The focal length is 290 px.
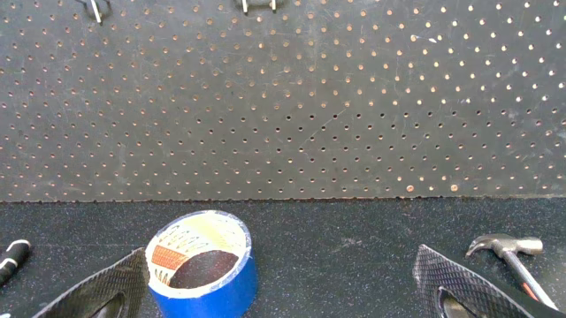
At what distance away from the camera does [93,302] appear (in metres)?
0.069

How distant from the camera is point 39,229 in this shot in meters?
0.344

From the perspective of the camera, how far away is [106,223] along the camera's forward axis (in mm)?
346

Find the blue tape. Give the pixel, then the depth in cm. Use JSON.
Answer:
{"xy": [202, 264], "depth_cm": 28.6}

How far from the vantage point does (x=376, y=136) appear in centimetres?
32.5

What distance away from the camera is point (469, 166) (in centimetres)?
33.1

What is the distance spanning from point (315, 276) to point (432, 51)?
9.81 inches

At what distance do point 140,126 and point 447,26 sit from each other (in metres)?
0.346

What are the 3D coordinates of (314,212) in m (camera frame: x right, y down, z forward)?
(0.039, 0.060, 0.343)

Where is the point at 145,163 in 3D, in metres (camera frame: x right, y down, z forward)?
(-0.168, 0.003, 0.357)

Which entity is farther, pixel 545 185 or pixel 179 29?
pixel 545 185

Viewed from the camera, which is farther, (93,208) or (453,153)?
(93,208)

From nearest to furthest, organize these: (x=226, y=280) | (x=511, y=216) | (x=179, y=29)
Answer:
(x=226, y=280) → (x=179, y=29) → (x=511, y=216)

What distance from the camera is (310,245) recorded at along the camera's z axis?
0.299 m

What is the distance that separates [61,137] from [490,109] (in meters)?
0.495

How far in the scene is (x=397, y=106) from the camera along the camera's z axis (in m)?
0.311

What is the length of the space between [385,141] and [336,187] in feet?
0.255

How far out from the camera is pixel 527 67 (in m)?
0.290
